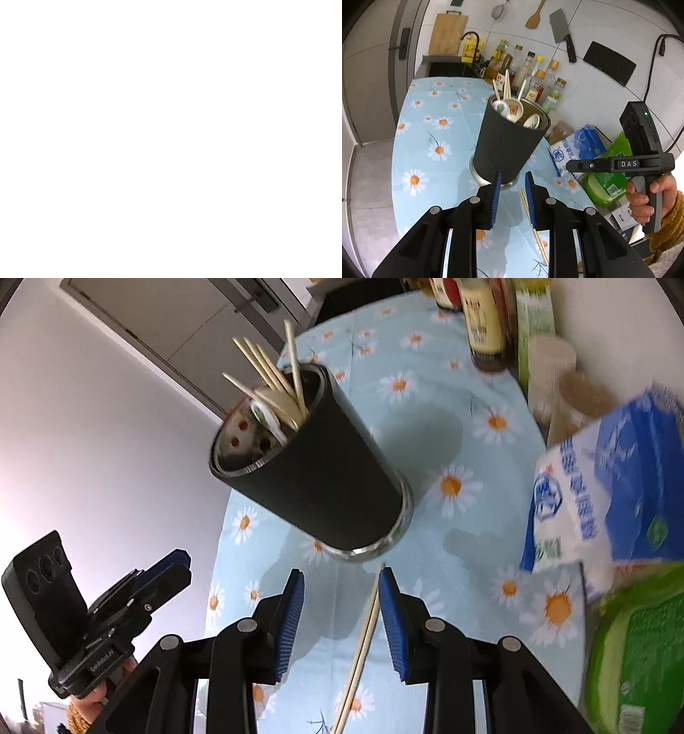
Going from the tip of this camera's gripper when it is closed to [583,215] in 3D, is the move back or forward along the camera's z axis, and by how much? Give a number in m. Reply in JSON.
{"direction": "back", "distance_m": 0.068}

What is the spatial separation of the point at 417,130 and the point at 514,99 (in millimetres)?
278

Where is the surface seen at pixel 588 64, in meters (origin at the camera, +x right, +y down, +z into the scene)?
(0.252, -0.267, 0.334)

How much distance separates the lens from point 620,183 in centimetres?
27.1

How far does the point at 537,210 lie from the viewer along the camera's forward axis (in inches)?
2.86

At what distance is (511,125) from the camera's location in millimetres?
168

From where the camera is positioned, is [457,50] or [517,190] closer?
[517,190]

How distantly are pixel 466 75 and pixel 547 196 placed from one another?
106.1 centimetres

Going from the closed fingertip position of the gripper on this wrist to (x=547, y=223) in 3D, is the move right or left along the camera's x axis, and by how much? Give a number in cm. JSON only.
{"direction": "right", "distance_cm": 2.0}

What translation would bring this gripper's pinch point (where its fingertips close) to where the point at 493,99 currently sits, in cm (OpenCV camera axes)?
(-3.2, -10.6, 7.5)

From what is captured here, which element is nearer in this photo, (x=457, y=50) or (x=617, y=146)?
(x=617, y=146)

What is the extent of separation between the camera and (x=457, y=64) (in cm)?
85.7

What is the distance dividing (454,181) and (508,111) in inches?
6.96

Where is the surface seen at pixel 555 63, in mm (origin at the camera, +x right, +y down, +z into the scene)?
(152, -287, 396)

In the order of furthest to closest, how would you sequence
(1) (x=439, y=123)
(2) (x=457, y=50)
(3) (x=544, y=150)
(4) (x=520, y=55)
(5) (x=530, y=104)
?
(2) (x=457, y=50) > (4) (x=520, y=55) > (3) (x=544, y=150) > (1) (x=439, y=123) > (5) (x=530, y=104)

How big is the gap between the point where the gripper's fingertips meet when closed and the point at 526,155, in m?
0.089

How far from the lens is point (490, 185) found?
0.323 ft

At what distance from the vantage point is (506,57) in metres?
0.511

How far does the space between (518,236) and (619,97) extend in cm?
44.2

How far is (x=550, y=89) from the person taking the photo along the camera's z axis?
43.1 cm

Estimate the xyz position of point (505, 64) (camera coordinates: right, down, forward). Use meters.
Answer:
(-0.040, -0.366, 0.540)

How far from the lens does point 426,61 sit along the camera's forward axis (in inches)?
28.35

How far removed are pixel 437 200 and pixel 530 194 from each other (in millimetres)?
204

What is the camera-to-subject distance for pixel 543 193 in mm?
88

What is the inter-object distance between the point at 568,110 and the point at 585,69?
0.546ft

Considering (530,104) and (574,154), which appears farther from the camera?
(574,154)

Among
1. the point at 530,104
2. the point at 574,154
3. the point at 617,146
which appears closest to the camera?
the point at 530,104
